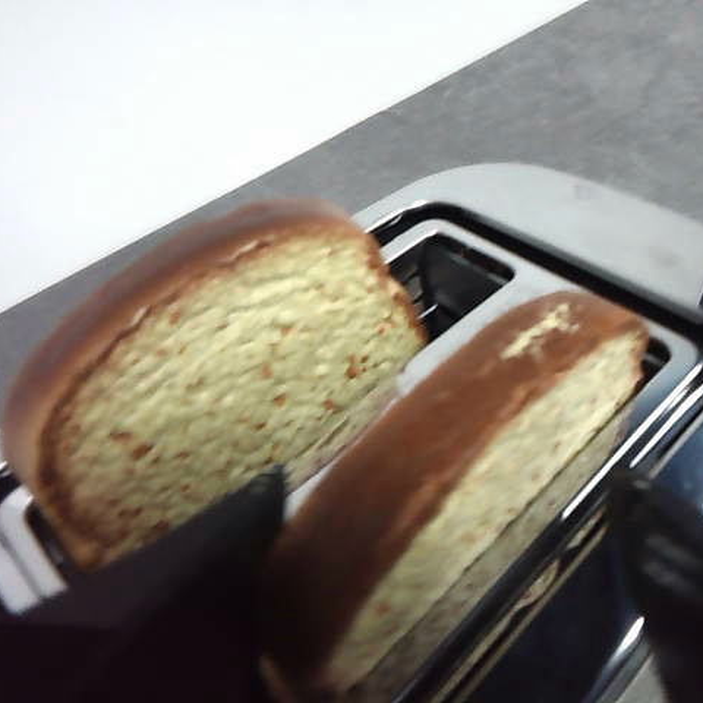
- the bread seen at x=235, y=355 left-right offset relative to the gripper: left: 2.1in
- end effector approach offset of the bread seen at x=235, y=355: 1.5in
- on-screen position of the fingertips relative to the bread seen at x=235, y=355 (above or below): below
